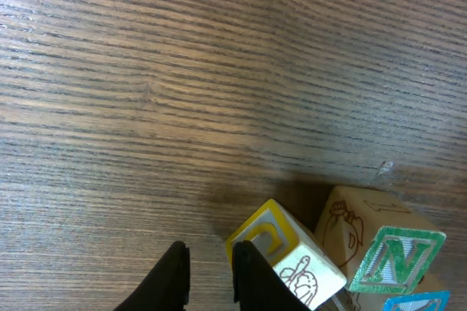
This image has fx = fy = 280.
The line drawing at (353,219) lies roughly 2.2 inches from the fingertips.
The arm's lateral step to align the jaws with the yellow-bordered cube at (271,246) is 0.8 inches right.
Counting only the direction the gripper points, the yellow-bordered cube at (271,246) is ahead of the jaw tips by 0.3 inches.
